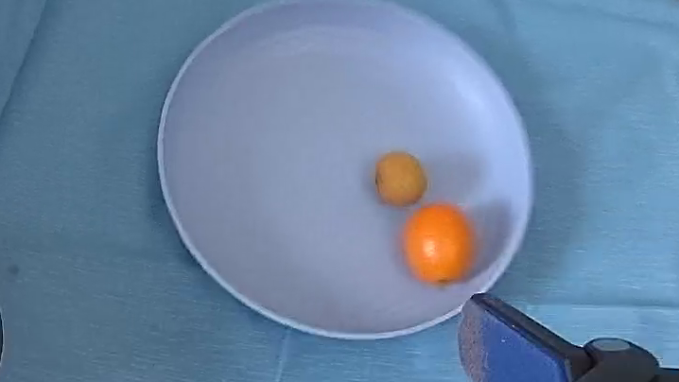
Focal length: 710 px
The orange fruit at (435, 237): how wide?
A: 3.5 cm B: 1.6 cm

A

